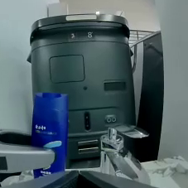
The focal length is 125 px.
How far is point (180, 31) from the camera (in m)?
0.331
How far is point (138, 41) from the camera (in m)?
0.819
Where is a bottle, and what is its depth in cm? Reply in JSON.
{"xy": [49, 125], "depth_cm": 16.8}
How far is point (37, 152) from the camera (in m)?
0.154
